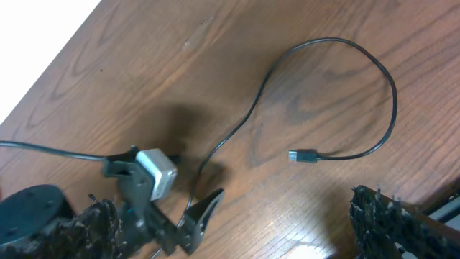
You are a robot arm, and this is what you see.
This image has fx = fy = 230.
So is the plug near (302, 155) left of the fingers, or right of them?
right
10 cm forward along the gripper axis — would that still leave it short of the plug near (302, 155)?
Yes.
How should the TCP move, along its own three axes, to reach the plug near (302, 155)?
Right 10.5 cm, down 10.3 cm and forward 21.7 cm.
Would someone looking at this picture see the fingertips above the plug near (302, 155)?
No.
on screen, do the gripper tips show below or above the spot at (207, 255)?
Above.
